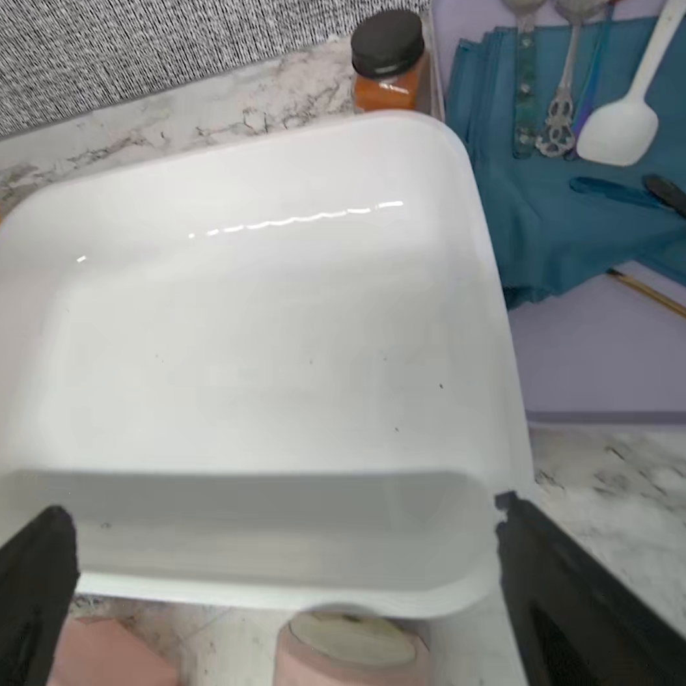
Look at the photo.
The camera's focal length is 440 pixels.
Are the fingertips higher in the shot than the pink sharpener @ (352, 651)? Yes.
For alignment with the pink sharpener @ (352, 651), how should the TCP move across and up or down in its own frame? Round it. 2 cm right and 9 cm down.
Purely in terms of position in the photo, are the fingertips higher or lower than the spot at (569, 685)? The fingertips are higher in the photo.
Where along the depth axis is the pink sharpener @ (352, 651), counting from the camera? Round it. 16 cm from the camera.
